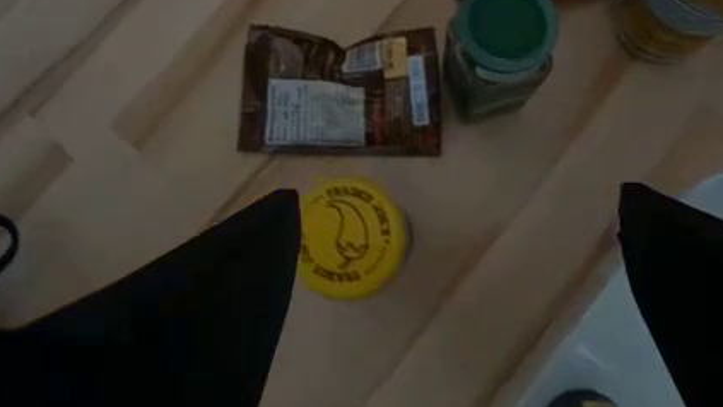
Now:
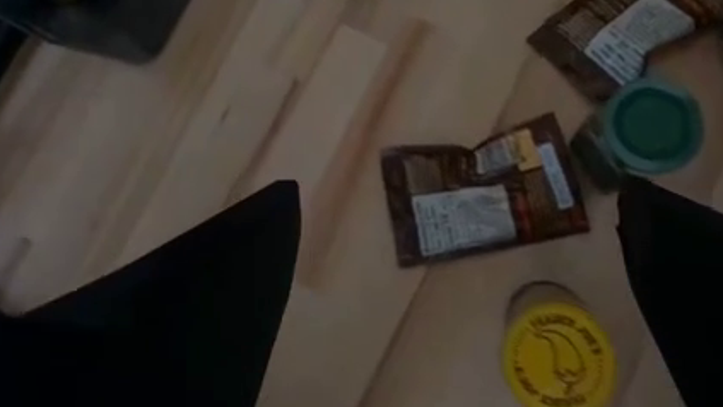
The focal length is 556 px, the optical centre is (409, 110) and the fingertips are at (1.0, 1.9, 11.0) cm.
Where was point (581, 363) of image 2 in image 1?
[365, 240]
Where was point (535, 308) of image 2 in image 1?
[338, 181]
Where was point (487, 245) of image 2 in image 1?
[334, 146]
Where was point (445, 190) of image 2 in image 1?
[303, 79]
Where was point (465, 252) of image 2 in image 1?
[311, 149]
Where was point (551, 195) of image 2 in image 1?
[408, 109]
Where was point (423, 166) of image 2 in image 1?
[287, 50]
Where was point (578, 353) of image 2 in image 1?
[366, 229]
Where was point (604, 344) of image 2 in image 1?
[394, 226]
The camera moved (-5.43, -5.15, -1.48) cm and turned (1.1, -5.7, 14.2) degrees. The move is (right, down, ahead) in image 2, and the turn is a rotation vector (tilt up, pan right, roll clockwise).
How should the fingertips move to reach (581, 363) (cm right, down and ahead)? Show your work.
In image 1: (365, 240)
Lens distortion: small
Without the rotation = (365, 240) rotated by (-1.1, 5.7, -14.2) degrees = (454, 251)
Shift in x = 454 − 581 = -127 px
Pixels from centre = 454 − 409 = 45 px
Depth = (focal length × move right − pixels from centre × move ahead) / shift = (556 × (-5.43) − 45 × (-1.48)) / (-127) = (-3019.08 − (-66.6)) / (-127) = -2952.48 / (-127) = 23.2 cm
Right of the camera = (x − centre x) × depth / focal length = (581 − 409) × 23.2 / 556 = 7.2 cm
Down from the camera = (y − centre y) × depth / focal length = (363 − 110) × 23.2 / 556 = 10.6 cm
Offset = (right, down, depth) − fingertips = (7.2, 10.6, 23.2) − (1.0, 1.9, 11.0) = (6.2, 8.7, 12.2) cm
Is that point where the fingertips would close? no
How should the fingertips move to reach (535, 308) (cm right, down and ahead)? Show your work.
In image 1: (338, 181)
Lens distortion: small
Without the rotation = (338, 181) rotated by (-1.1, 5.7, -14.2) degrees = (414, 200)
Shift in x = 414 − 535 = -121 px
Pixels from centre = 414 − 409 = 5 px
Depth = (focal length × move right − pixels from centre × move ahead) / shift = (556 × (-5.43) − 5 × (-1.48)) / (-121) = (-3019.08 − (-7.4)) / (-121) = -3011.68 / (-121) = 24.9 cm
Right of the camera = (x − centre x) × depth / focal length = (535 − 409) × 24.9 / 556 = 5.6 cm
Down from the camera = (y − centre y) × depth / focal length = (308 − 110) × 24.9 / 556 = 8.9 cm
Offset = (right, down, depth) − fingertips = (5.6, 8.9, 24.9) − (1.0, 1.9, 11.0) = (4.6, 7.0, 13.9) cm
Is that point where the fingertips would close? no
